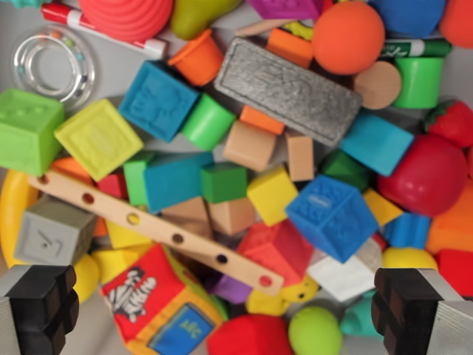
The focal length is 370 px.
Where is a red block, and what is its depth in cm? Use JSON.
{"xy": [276, 247], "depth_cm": 37.3}
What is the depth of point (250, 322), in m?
0.421
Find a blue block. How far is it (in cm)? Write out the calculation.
Pixel: (329, 212)
Opposite edges: (304, 188), (363, 243)
Apparent span = √((363 − 304)² + (243 − 188)²) = 81 px
Physical span ≈ 7.7 cm
Depth = focal length × physical span ÷ apparent span = 370 × 7.7 ÷ 81 = 35.2 cm
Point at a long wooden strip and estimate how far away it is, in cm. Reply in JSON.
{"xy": [58, 185], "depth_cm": 39.0}
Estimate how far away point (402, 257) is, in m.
0.404
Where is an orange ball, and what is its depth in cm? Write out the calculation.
Pixel: (349, 32)
Opposite edges: (312, 37), (384, 37)
Apparent span = 384 − 312 = 72 px
Physical span ≈ 5.9 cm
Depth = focal length × physical span ÷ apparent span = 370 × 5.9 ÷ 72 = 30.3 cm
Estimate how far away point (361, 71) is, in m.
0.333
